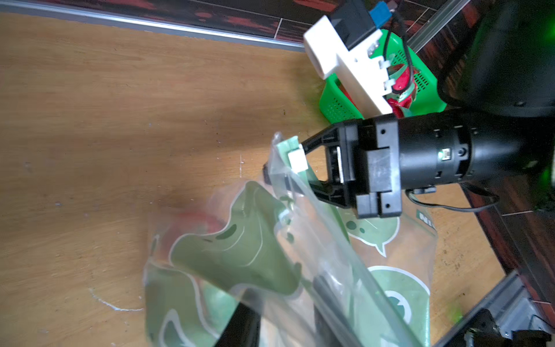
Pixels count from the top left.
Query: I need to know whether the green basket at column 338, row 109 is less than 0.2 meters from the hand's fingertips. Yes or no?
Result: no
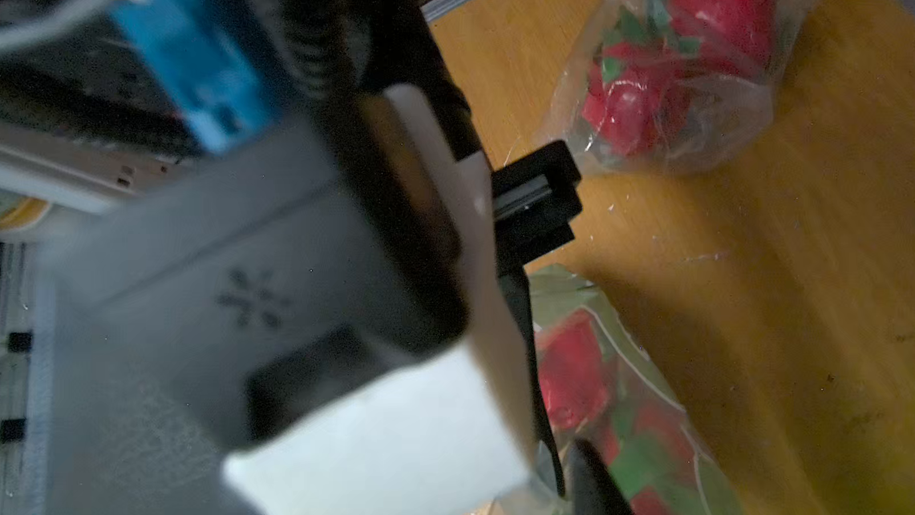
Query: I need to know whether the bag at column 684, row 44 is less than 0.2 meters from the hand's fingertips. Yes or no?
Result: no
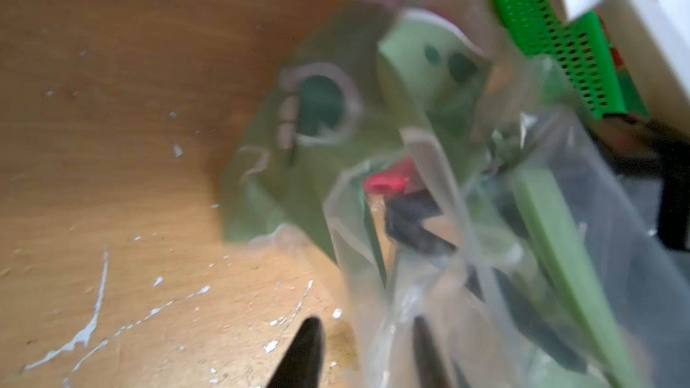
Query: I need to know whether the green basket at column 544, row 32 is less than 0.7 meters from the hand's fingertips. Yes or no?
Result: yes
